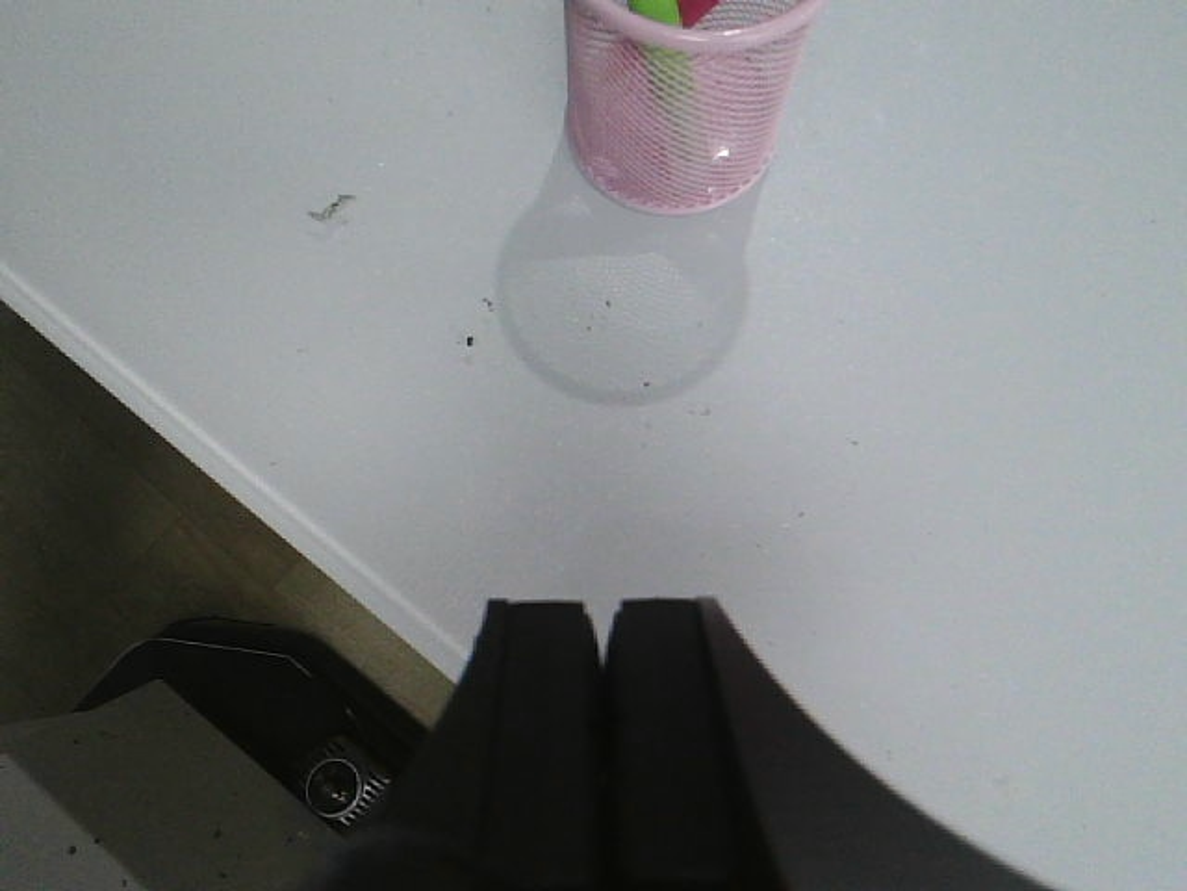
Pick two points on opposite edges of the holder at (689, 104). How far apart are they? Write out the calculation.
Physical size ≈ 7.2 cm
Edge pixels: (568, 106), (779, 106)
Apparent size = 779 − 568 = 211 px
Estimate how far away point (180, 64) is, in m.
0.36
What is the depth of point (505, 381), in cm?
32.4
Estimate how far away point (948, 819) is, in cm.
28.3
